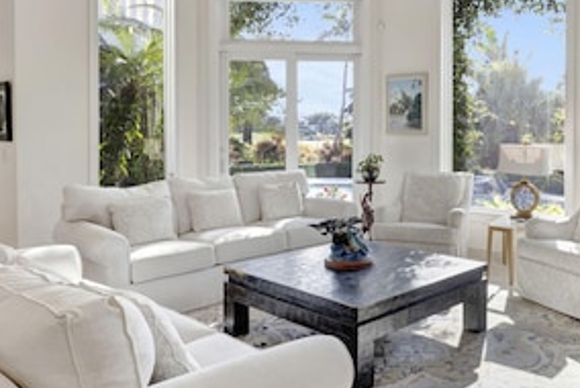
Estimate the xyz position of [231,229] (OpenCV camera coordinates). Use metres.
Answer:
(-0.43, 0.27, 5.03)

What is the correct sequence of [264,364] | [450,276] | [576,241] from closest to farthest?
[264,364] → [450,276] → [576,241]

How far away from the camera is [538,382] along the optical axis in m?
2.96

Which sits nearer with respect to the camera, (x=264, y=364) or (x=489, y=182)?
(x=264, y=364)

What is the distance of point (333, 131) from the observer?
6.66m

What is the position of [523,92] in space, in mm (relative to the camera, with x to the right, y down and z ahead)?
(2266, -976, 5393)

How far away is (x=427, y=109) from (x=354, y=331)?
353 centimetres

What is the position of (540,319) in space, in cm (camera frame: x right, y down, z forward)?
(169, 85, 386)

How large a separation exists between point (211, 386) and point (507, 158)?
12.8ft

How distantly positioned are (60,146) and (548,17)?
449 cm

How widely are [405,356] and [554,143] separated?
2.84 metres

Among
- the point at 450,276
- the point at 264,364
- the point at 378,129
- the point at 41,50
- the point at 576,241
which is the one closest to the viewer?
the point at 264,364

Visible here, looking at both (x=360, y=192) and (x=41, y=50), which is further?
(x=360, y=192)

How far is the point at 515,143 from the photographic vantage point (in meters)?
5.40

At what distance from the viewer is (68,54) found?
5442 millimetres

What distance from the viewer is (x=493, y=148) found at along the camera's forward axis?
567cm

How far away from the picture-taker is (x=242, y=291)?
3682 millimetres

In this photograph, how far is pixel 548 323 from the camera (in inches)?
148

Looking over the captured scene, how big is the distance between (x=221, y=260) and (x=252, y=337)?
0.94 m

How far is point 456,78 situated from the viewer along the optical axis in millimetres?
5894

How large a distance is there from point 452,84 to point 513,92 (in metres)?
0.68

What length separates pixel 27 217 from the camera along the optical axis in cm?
527
